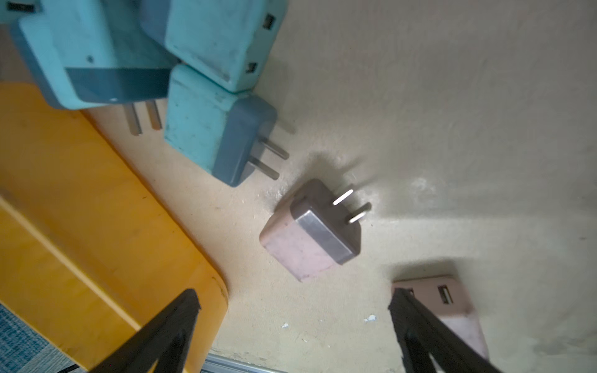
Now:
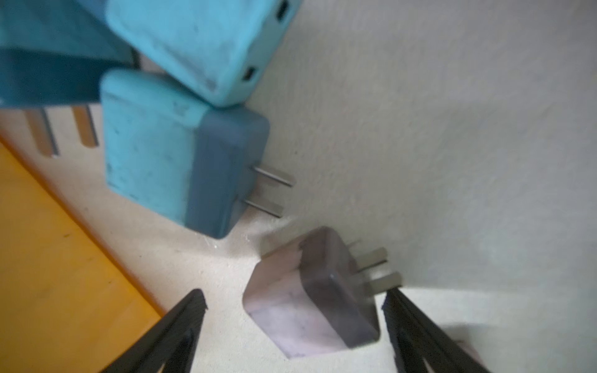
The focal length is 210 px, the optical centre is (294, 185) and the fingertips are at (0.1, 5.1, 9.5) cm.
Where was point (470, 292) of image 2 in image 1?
[449, 228]
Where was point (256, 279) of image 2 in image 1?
[269, 223]
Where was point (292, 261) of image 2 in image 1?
[288, 204]
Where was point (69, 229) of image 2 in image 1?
[145, 194]
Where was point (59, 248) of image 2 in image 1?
[140, 205]
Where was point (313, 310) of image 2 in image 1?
[304, 235]
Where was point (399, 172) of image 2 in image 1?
[372, 128]
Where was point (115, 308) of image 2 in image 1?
[178, 248]
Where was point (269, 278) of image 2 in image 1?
[275, 219]
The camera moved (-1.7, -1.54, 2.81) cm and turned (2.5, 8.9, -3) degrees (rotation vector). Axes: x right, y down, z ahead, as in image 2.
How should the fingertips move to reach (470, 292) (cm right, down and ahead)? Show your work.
Match in image 1: (449, 228)
Lens distortion: small
Without the rotation = (449, 228) rotated by (-2.5, -8.9, 3) degrees = (402, 240)
Parallax in x = 402 − 470 = -68 px
Pixels from centre = 402 − 294 = 108 px
Depth = (focal length × move right − pixels from centre × move ahead) ÷ parallax = (210 × (-1.7) − 108 × 2.81) ÷ (-68) = (-357 − 303.48) ÷ (-68) = -660.48 ÷ (-68) = 9.7 cm
Right of the camera ≈ 8.2 cm
Down from the camera ≈ 4.7 cm
From the fingertips = (right, down, depth) − fingertips = (8.2, 4.7, 9.7) − (0.1, 5.1, 9.5) = (8.1, -0.4, 0.2) cm
If I closed now, would that point be between the fingertips? no
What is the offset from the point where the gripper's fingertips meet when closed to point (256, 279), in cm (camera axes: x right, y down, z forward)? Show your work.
Match in image 1: (269, 223)
Lens distortion: small
Without the rotation = (269, 223) rotated by (-2.5, -8.9, 3) degrees = (232, 232)
Parallax in y = 232 − 279 = -47 px
Pixels from centre = 232 − 185 = 47 px
Depth = (focal length × move down − pixels from centre × move ahead) ÷ parallax = (210 × (-1.54) − 47 × 2.81) ÷ (-47) = (-323.4 − 132.07) ÷ (-47) = -455.47 ÷ (-47) = 9.7 cm
Right of the camera ≈ -1.8 cm
Down from the camera ≈ 4.1 cm
From the fingertips = (right, down, depth) − fingertips = (-1.8, 4.1, 9.7) − (0.1, 5.1, 9.5) = (-1.9, -1.0, 0.2) cm
If I closed now, would that point be between the fingertips? maybe
